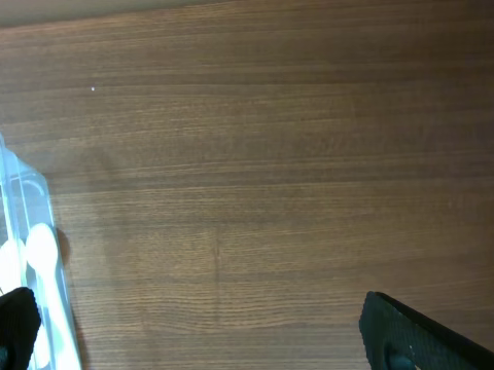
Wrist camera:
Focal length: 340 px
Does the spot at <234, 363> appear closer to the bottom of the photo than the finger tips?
yes
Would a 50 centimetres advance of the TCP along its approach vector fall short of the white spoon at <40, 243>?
no
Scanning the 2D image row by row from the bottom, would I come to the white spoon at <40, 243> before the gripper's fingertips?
no
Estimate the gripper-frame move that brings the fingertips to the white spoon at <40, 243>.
left by 16.4 centimetres, then down by 12.6 centimetres, then forward by 21.3 centimetres
